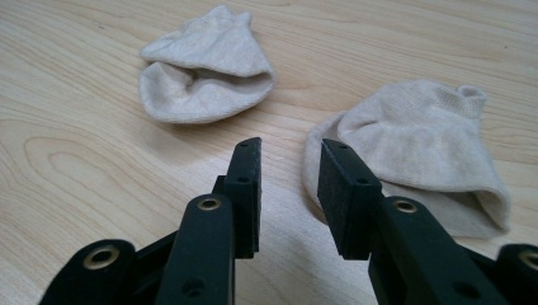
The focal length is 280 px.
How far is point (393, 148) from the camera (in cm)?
13.4
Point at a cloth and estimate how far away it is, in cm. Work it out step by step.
Position in the image: (208, 79)
Endpoints: (141, 98), (258, 46)
Size in pixels = sqrt((258 - 141)^2 + (98 - 46)^2) = 128 px
Real size: about 7.7 cm
Distance from the camera = focal length * real size / size in pixels = 280 * 7.7 / 128 = 16.8 cm
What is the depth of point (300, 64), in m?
0.20
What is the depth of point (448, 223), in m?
0.13
